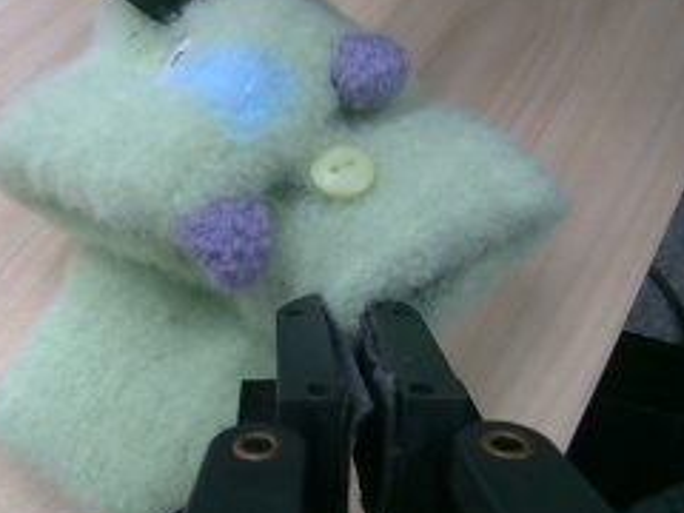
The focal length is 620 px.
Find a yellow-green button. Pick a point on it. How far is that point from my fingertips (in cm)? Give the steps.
Where the fingertips would meet: at (346, 343), depth ≈ 11.4 cm
Yellow-green button: at (340, 169), depth ≈ 11.4 cm
Forward = object depth - fingertip depth = 11.4 - 11.4 = 0.0 cm
Right of the fingertips ≈ -0.1 cm
Down from the fingertips ≈ -3.2 cm
Distance = √(forward² + right² + down²) = √(0.0² + (-0.1)² + (-3.2)²) = 3.2 cm
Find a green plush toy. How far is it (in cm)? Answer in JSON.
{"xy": [257, 178], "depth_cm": 11.2}
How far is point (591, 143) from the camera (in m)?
0.157
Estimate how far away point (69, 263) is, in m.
0.160
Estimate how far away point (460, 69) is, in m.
0.177
